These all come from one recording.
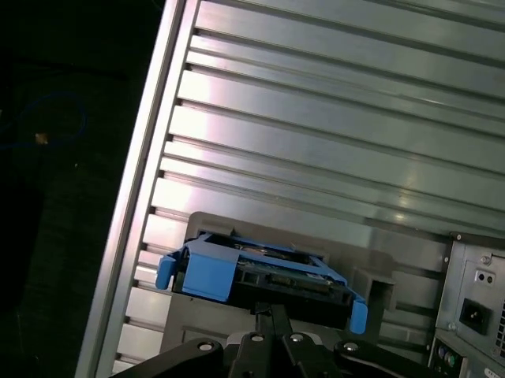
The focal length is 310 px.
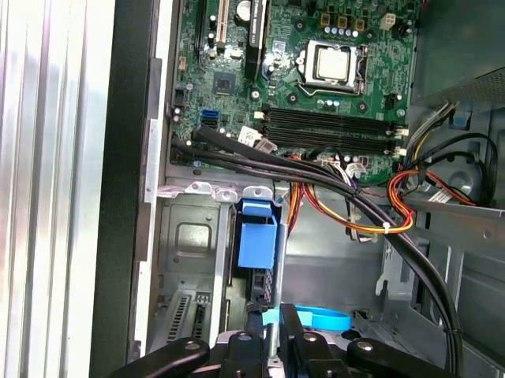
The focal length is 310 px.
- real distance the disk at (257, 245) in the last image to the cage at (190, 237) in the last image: 0.165 m
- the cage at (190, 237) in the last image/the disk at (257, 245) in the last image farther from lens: the cage
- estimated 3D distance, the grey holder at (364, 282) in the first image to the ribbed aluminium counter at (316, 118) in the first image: 0.173 m
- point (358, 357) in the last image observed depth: 0.099 m
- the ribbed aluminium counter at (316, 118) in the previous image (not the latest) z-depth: 0.333 m
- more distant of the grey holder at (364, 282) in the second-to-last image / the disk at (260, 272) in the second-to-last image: the grey holder
